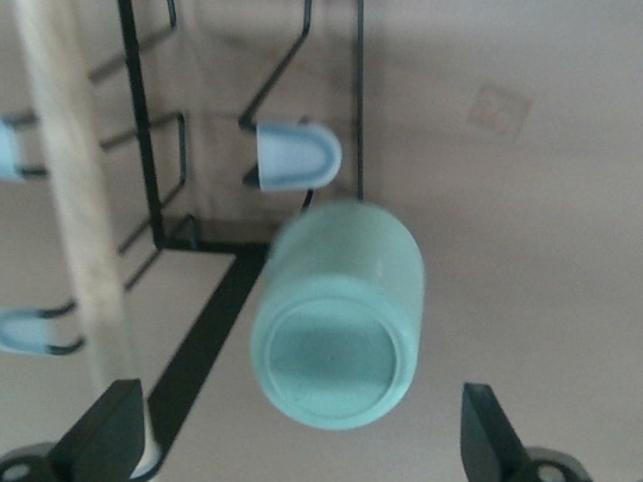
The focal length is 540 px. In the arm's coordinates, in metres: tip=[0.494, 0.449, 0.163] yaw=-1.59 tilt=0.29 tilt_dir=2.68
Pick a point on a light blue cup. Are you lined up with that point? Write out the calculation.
Light blue cup: at (338, 312)
Spot straight below the gripper: (321, 345)
Offset right in the image: about 0.006 m
Offset up in the image: about 0.014 m
Image right, in the arm's axes = (cos(yaw), sin(yaw)) = (cos(-1.59), sin(-1.59)) = (-0.019, -1.000)
Image up, in the arm's axes = (-sin(yaw), cos(yaw)) = (1.000, -0.019)
Move = offset right * image right + offset up * image up = 0.006 * (-0.019, -1.000) + 0.014 * (1.000, -0.019) = (0.014, -0.006) m
Goal = tip + move = (0.494, 0.449) + (0.014, -0.006) = (0.508, 0.443) m
Length of the move = sqrt(0.014^2 + (-0.006)^2) = 0.015 m
Lined up (within 0.02 m)? 0.015 < 0.02, so yes
